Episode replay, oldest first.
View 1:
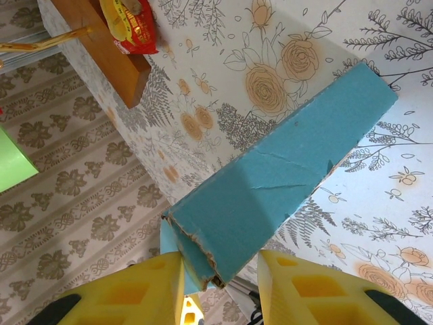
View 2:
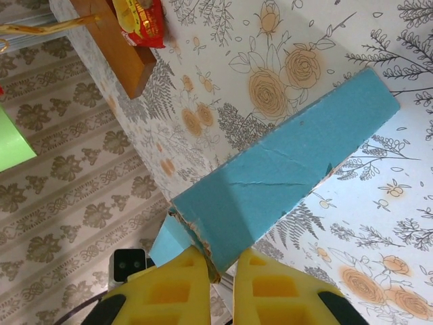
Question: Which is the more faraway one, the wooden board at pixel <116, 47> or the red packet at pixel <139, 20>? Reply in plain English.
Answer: I'd go with the wooden board.

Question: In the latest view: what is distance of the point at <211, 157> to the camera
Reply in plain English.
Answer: 0.346 metres or so.

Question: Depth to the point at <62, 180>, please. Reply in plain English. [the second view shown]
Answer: Approximately 0.641 metres.

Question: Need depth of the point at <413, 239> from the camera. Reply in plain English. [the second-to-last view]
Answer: About 0.180 metres from the camera.

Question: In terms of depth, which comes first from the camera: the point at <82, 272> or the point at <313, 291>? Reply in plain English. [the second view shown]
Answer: The nearer one is the point at <313, 291>.

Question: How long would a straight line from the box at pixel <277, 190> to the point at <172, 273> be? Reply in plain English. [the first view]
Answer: ~0.048 metres

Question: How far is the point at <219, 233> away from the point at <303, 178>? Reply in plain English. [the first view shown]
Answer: Close to 0.041 metres.

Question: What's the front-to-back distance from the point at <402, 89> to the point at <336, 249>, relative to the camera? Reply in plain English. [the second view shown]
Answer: The point at <336, 249> is farther by 0.111 metres.

